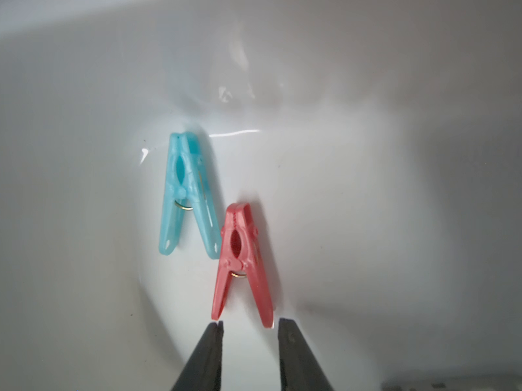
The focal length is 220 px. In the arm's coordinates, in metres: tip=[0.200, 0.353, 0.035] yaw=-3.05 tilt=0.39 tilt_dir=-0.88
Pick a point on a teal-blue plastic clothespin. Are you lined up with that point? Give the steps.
Teal-blue plastic clothespin: pixel (186, 186)
Where the gripper would land: (248, 303)
Gap right in the picture ~ -0.028 m
Gap up in the picture ~ 0.056 m
Picture right, in the arm's axes = (cos(yaw), sin(yaw)) = (cos(-3.05), sin(-3.05)) = (-0.996, -0.091)
Picture up, in the arm's axes = (-sin(yaw), cos(yaw)) = (0.091, -0.996)
Move = gap right * picture right + gap up * picture up = -0.028 * (-0.996, -0.091) + 0.056 * (0.091, -0.996) = (0.033, -0.053) m
Target = tip + move = (0.200, 0.353) + (0.033, -0.053) = (0.233, 0.300) m
Length of the move = sqrt(0.033**2 + (-0.053)**2) = 0.062 m
Lined up (within 0.02 m)? 0.062 >= 0.02, so no
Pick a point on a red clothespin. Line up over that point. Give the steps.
Red clothespin: pixel (241, 257)
Where the gripper would land: (248, 303)
Gap right in the picture ~ -0.003 m
Gap up in the picture ~ 0.027 m
Picture right, in the arm's axes = (cos(yaw), sin(yaw)) = (cos(-3.05), sin(-3.05)) = (-0.996, -0.091)
Picture up, in the arm's axes = (-sin(yaw), cos(yaw)) = (0.091, -0.996)
Move = gap right * picture right + gap up * picture up = -0.003 * (-0.996, -0.091) + 0.027 * (0.091, -0.996) = (0.005, -0.027) m
Target = tip + move = (0.200, 0.353) + (0.005, -0.027) = (0.205, 0.326) m
Length of the move = sqrt(0.005**2 + (-0.027)**2) = 0.027 m
Lined up already (within 0.02 m)? 0.027 >= 0.02, so no
